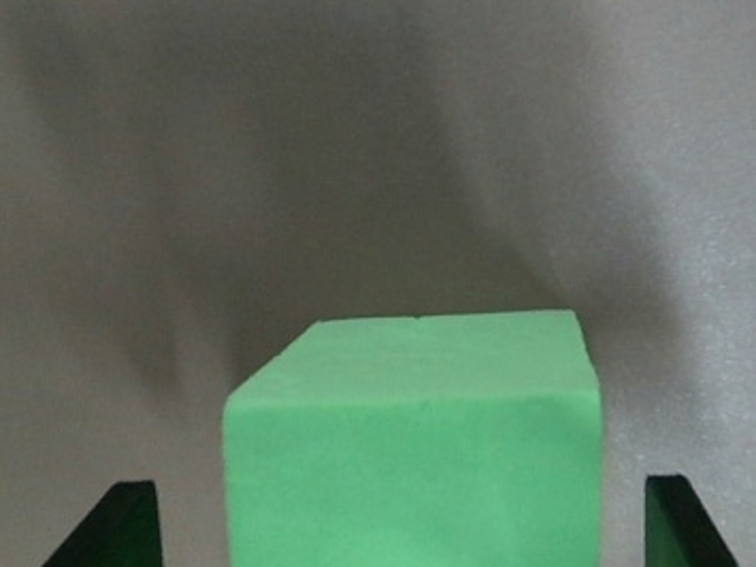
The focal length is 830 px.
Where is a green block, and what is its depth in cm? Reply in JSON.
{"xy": [414, 457], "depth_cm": 12.3}
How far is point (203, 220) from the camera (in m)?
0.19
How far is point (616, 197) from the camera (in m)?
0.18
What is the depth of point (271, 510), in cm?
12.4
